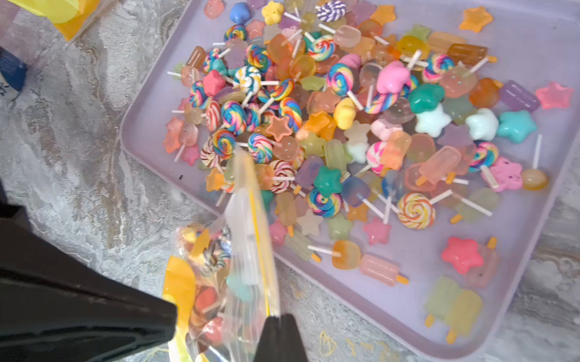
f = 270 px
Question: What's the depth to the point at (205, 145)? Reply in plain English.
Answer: From the lens, the point at (205, 145) is about 265 mm away.

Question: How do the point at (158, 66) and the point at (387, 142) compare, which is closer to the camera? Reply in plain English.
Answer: Of the point at (387, 142) and the point at (158, 66), the one nearer the lens is the point at (387, 142).

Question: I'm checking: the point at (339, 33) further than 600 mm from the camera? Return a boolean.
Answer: False

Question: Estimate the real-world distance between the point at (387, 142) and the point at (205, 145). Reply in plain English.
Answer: A string stretched from the point at (387, 142) to the point at (205, 145) would measure 166 mm.

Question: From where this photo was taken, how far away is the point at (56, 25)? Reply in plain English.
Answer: The point at (56, 25) sits 343 mm from the camera.

